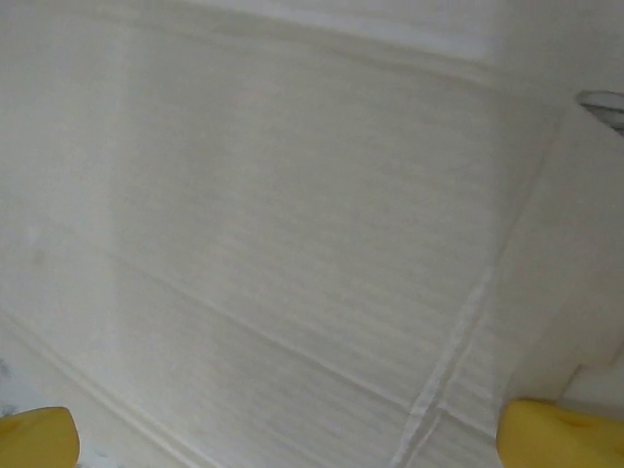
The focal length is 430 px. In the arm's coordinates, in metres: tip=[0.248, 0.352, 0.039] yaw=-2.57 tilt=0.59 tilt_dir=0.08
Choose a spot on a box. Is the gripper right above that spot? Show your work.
Box: pixel (258, 241)
Where the gripper would land: (335, 378)
Error right in the picture ≈ -0.022 m
Error up in the picture ≈ 0.036 m
Picture right, in the arm's axes = (cos(yaw), sin(yaw)) = (cos(-2.57), sin(-2.57)) = (-0.841, -0.541)
Picture up, in the arm's axes = (-sin(yaw), cos(yaw)) = (0.541, -0.841)
Move = error right × picture right + error up × picture up = -0.022 × (-0.841, -0.541) + 0.036 × (0.541, -0.841) = (0.038, -0.018) m
Goal = tip + move = (0.248, 0.352) + (0.038, -0.018) = (0.286, 0.334) m
Length of the move = √(0.038² + (-0.018)²) = 0.042 m
Lined up (within 0.02 m)? 0.042 ≥ 0.02, so no
